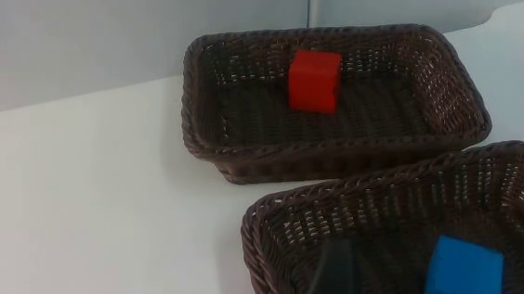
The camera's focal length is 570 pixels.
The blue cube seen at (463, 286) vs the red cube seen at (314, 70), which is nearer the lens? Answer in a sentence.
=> The blue cube is closest.
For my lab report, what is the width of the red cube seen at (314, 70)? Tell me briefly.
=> Just about 53 millimeters.
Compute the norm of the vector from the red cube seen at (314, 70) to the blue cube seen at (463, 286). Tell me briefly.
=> Around 264 millimeters, point to point.
